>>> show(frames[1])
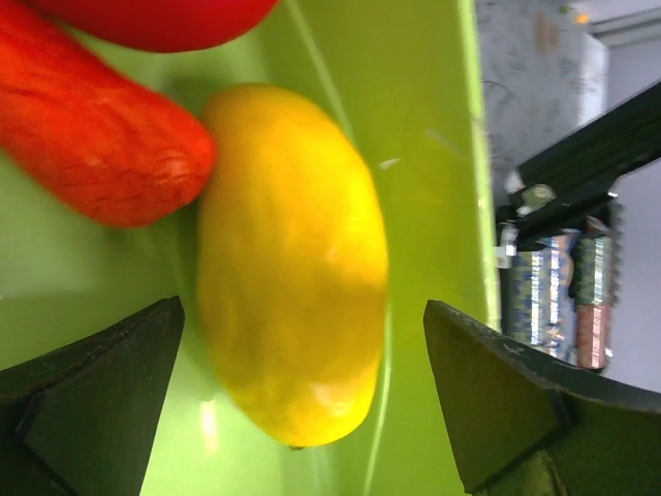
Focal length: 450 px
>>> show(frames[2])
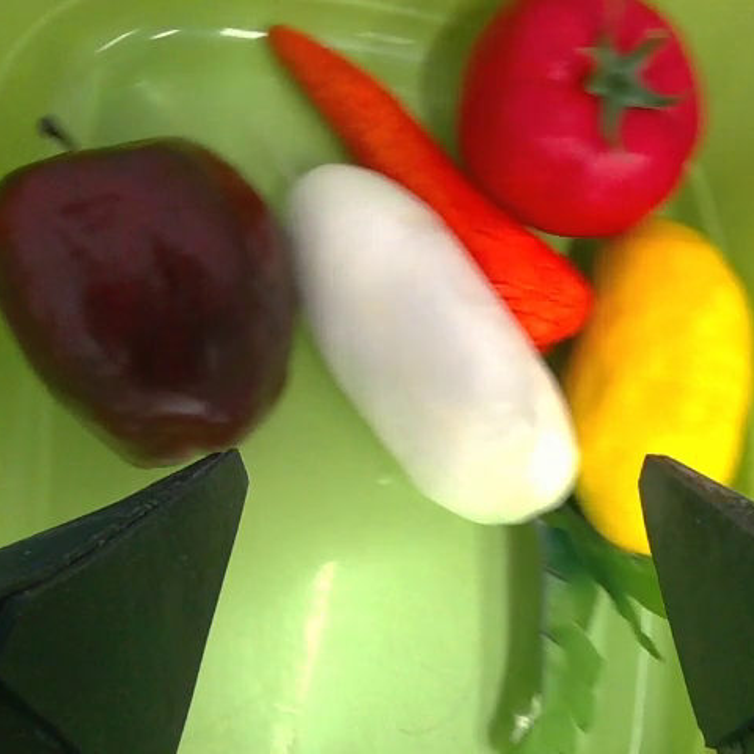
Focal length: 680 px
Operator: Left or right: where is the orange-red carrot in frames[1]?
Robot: Left.
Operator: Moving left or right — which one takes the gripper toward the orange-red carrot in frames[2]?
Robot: Right.
